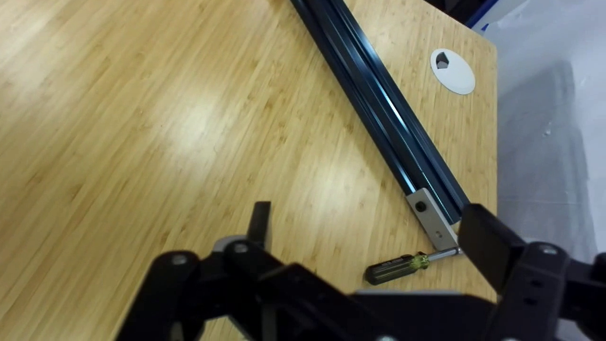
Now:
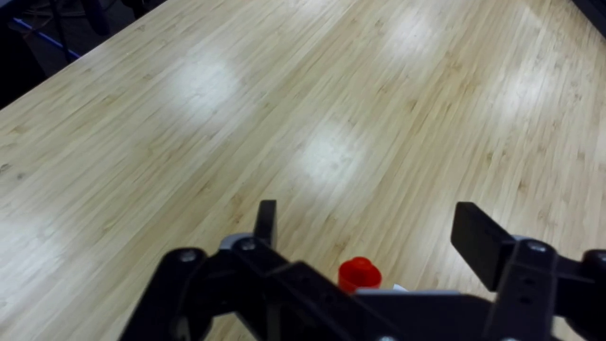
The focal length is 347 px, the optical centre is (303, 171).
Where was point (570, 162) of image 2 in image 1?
hidden
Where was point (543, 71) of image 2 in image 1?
[252, 112]
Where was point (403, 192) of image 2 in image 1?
[31, 317]
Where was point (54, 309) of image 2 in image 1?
out of view
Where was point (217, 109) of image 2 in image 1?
out of view
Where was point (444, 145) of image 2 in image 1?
[104, 237]
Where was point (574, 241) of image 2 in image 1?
hidden
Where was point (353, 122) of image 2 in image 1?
out of view
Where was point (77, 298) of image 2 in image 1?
out of view
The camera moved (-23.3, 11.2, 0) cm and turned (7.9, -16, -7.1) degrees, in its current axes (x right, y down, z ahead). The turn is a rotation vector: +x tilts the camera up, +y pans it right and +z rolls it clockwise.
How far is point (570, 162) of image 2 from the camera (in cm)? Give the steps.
Match in image 1: hidden, so can't triangulate
Estimated depth: about 36.1 cm
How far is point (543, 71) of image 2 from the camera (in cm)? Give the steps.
Match in image 1: (252, 112)
Lens distortion: small
Without the rotation = (252, 112) rotated by (-7.9, 16, 7.1) degrees = (354, 161)
Parallax in x = 354 - 543 = -189 px
Pixels from centre = 354 - 303 = 51 px
Depth = (focal length * move right - pixels from centre * move ahead) / parallax = (347 * (-23.3) - 51 * 0) / (-189) = (-8085.1 - 0) / (-189) = -8085.1 / (-189) = 42.8 cm
